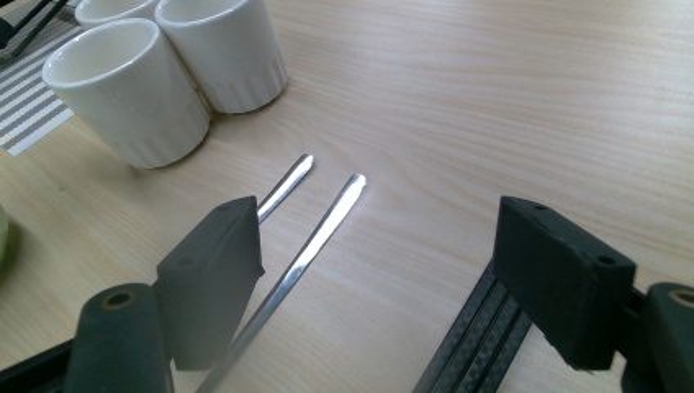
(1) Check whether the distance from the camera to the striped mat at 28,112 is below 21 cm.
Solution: no
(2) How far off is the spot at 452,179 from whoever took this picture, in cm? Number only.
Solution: 18.4
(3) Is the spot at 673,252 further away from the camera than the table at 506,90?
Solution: no
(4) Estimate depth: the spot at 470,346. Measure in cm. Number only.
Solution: 13.5
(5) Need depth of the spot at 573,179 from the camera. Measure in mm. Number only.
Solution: 173
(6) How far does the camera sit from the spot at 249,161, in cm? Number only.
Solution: 21.7
